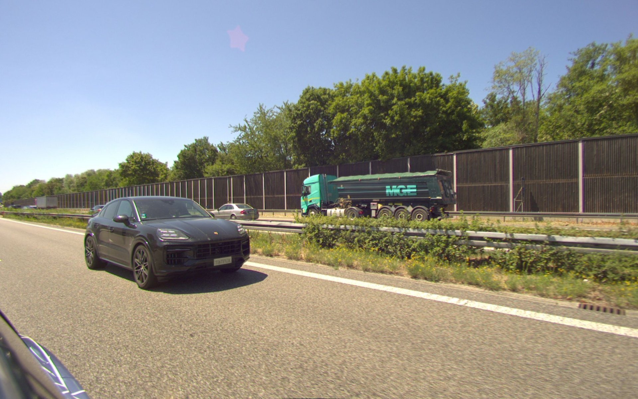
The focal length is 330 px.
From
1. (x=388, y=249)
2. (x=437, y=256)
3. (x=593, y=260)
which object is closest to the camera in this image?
(x=593, y=260)

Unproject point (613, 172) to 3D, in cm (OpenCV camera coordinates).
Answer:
(1861, -157, 2058)

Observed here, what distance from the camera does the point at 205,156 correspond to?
177ft

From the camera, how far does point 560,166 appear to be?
880 inches

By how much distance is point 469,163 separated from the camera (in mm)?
26111

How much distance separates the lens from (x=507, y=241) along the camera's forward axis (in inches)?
259

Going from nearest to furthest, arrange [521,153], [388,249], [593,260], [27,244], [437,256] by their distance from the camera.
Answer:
1. [593,260]
2. [437,256]
3. [388,249]
4. [27,244]
5. [521,153]

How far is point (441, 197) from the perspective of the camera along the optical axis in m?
19.7

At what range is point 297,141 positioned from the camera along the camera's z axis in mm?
36012

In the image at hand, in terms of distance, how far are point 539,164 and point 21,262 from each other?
27.7 meters

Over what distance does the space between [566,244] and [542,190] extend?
2044cm

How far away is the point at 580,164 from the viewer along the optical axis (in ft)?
71.0

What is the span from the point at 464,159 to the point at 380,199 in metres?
9.11

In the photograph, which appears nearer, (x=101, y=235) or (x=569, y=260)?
(x=569, y=260)

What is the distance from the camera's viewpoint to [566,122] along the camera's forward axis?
86.6ft

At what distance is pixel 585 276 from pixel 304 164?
113ft

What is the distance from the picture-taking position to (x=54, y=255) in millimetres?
9704

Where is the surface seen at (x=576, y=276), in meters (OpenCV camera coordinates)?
(4.30, 1.25, 5.43)

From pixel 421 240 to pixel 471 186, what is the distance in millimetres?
12696

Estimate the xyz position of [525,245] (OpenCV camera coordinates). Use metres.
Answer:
(4.04, 0.88, 6.34)

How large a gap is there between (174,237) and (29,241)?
1008 centimetres
